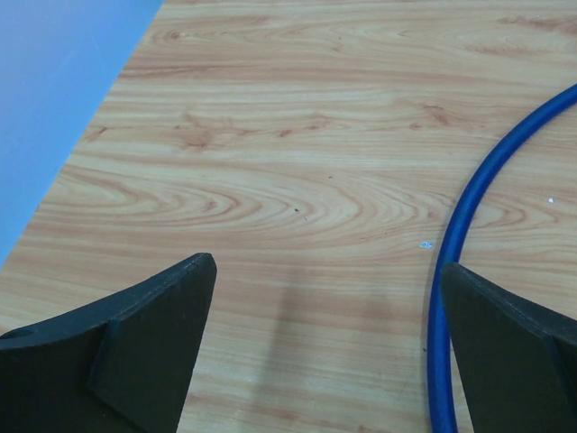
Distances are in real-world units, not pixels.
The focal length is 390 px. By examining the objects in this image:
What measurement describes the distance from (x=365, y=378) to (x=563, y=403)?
0.14m

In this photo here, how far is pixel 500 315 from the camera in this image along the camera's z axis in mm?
93

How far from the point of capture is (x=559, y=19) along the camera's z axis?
0.29 m

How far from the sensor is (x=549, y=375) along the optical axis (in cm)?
7.1

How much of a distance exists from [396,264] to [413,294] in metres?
0.02

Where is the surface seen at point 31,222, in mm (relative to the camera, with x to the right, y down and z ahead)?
(-189, 4, 306)

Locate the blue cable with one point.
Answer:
[461,221]

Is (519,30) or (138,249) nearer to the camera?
(138,249)

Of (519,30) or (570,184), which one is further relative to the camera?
(519,30)

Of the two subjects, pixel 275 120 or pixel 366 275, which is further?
pixel 275 120

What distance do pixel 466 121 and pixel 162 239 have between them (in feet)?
0.74

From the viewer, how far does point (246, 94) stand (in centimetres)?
32.8

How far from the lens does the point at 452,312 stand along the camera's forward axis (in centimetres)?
13.1

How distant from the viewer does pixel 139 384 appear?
9.7 centimetres

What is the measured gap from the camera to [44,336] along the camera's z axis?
0.248ft

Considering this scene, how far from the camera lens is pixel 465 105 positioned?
272 mm

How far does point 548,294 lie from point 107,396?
8.30 inches

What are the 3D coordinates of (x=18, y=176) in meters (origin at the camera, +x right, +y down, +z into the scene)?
(-0.213, -0.032, 0.331)
